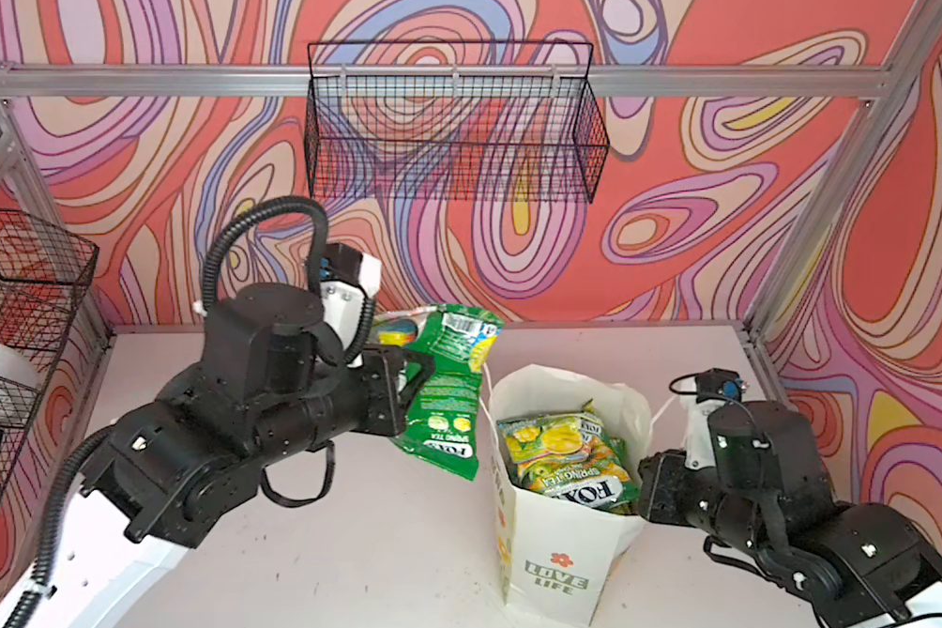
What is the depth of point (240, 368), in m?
0.41
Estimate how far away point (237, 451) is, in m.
0.44
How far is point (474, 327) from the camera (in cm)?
60.2
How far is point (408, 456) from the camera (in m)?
0.63
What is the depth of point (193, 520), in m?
0.41
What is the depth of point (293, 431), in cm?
47.7
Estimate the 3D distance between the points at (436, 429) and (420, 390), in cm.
3.6
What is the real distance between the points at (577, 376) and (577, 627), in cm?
33.2
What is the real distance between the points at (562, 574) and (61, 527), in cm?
56.6
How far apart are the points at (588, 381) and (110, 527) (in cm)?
58.1
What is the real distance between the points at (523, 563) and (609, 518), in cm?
14.9
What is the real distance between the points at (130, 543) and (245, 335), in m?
0.14
